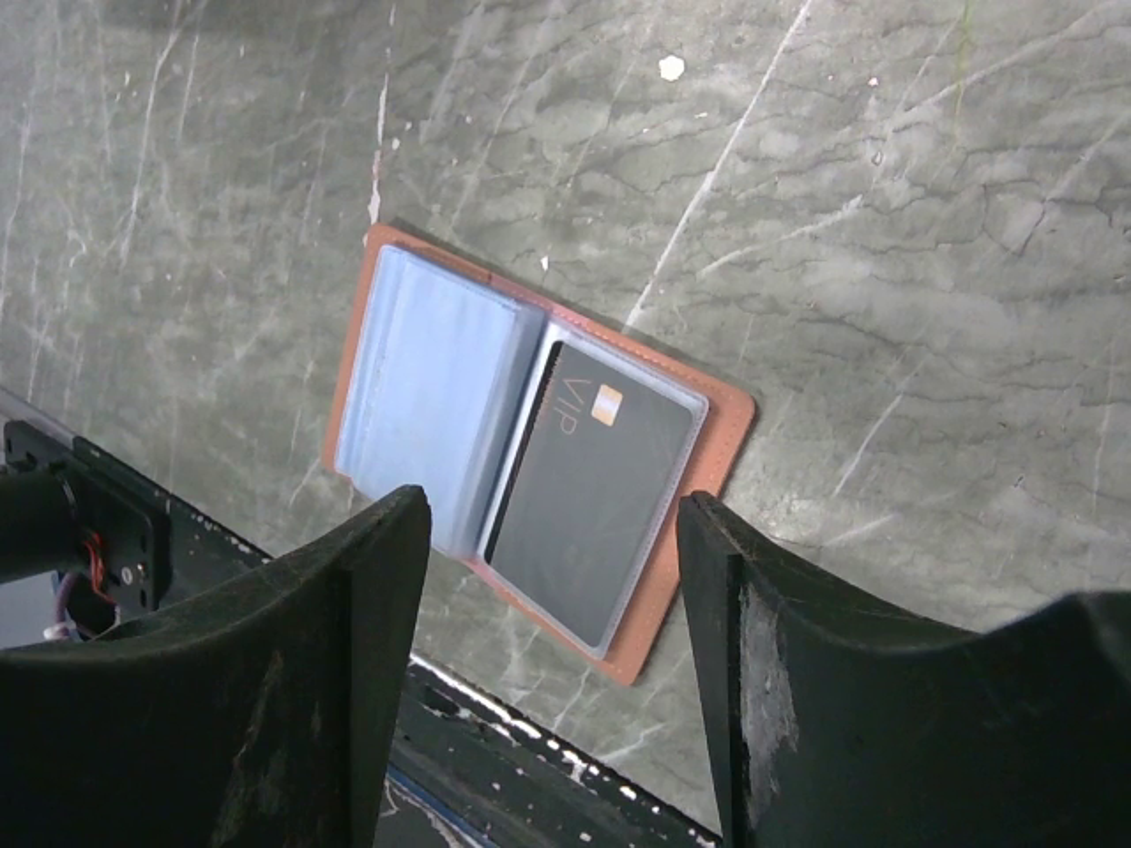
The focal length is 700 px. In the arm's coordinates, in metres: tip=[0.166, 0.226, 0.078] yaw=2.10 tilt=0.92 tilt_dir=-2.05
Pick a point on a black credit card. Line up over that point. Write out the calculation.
Black credit card: pixel (603, 449)
Going straight down, the gripper lands at: (687, 453)
Error right in the picture ≈ -0.028 m
Error up in the picture ≈ -0.002 m
Picture right, in the arm's axes = (cos(yaw), sin(yaw)) = (cos(2.10), sin(2.10)) = (-0.505, 0.863)
Picture up, in the arm's axes = (-sin(yaw), cos(yaw)) = (-0.863, -0.505)
Move = error right * picture right + error up * picture up = -0.028 * (-0.505, 0.863) + (-0.002) * (-0.863, -0.505) = (0.016, -0.023) m
Target = tip + move = (0.166, 0.226) + (0.016, -0.023) = (0.182, 0.203) m
Length of the move = sqrt(0.016^2 + (-0.023)^2) = 0.028 m
Lined up before moving (within 0.02 m)? 0.028 >= 0.02, so no
